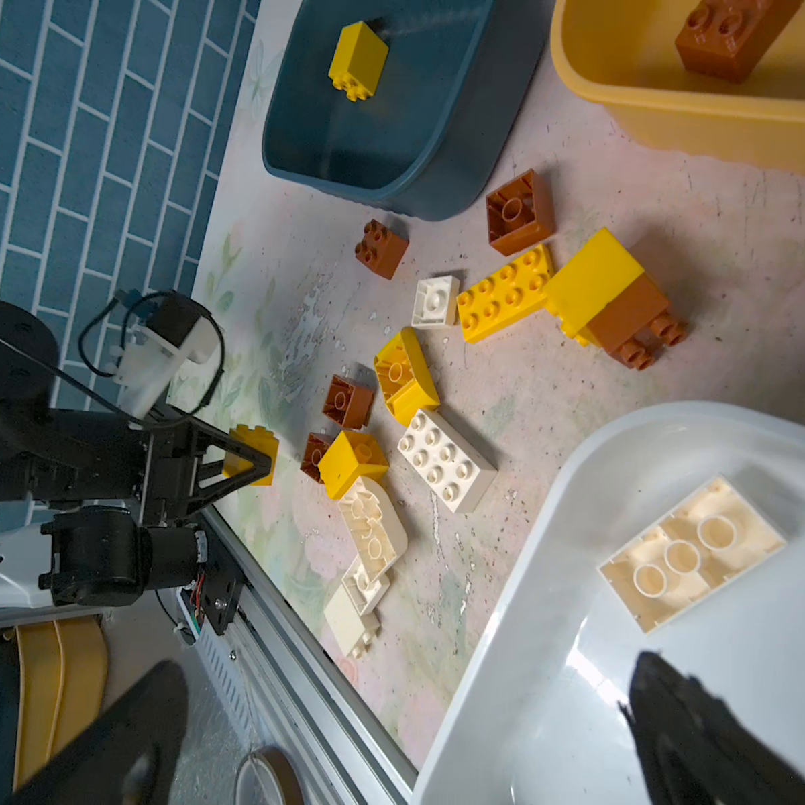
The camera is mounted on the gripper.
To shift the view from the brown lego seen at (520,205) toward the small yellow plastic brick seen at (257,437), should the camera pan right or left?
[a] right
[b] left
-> b
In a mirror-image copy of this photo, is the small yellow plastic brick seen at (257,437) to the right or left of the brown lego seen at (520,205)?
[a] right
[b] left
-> a
